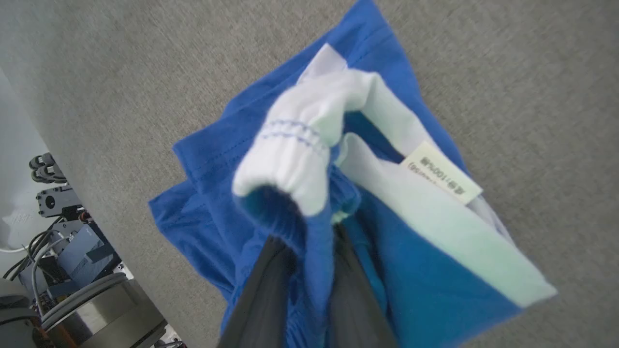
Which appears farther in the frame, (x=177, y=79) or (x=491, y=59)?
(x=177, y=79)

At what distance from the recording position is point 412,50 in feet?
0.400

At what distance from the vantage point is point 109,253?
0.404 meters

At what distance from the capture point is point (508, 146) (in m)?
0.119

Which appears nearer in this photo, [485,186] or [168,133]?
[485,186]

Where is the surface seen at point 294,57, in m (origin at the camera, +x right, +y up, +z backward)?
(-0.007, 0.059, -0.122)

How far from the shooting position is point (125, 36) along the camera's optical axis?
5.90 inches

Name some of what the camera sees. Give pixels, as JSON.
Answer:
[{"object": "care label", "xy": [442, 178]}]

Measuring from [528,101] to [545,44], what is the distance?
32 millimetres

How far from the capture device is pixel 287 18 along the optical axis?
129 mm

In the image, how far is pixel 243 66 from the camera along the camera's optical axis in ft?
0.440

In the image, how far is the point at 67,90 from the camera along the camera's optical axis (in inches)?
6.61

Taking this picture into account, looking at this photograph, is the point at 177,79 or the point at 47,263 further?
the point at 47,263

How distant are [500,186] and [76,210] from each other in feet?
2.065

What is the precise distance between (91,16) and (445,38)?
0.737ft

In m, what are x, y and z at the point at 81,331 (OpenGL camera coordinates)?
(-0.289, -0.202, -0.285)

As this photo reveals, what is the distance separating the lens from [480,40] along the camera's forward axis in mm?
119

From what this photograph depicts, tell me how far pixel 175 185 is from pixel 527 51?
8.22 inches
